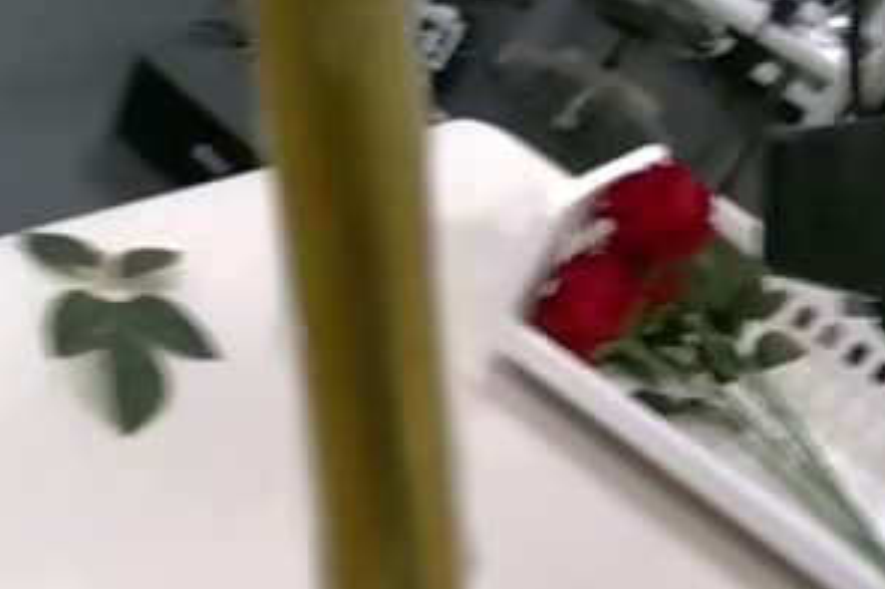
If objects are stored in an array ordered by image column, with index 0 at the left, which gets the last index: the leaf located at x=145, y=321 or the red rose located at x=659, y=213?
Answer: the red rose
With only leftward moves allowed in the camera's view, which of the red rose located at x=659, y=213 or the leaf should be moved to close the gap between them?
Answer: the red rose
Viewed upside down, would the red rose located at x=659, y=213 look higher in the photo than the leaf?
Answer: no
